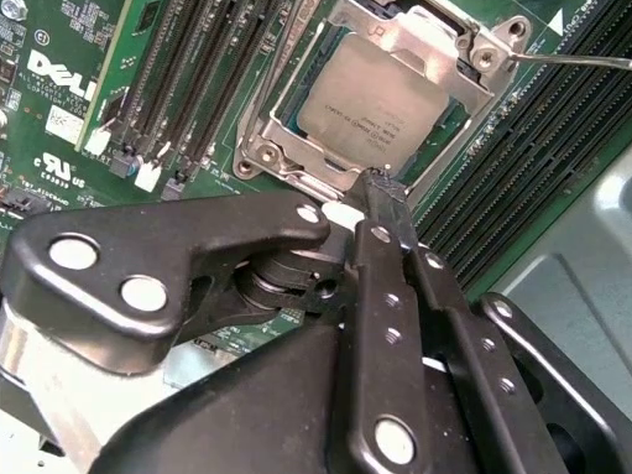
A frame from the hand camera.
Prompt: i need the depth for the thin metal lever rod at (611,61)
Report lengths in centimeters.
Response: 11.8 centimeters

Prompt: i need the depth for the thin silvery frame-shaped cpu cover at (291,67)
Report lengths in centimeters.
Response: 17.1 centimeters

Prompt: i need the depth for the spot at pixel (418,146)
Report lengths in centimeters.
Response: 17.6 centimeters

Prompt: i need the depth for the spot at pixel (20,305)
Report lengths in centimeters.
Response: 7.1 centimeters

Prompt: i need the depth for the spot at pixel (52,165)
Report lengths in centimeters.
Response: 19.8 centimeters

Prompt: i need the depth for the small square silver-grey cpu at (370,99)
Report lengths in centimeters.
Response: 16.7 centimeters

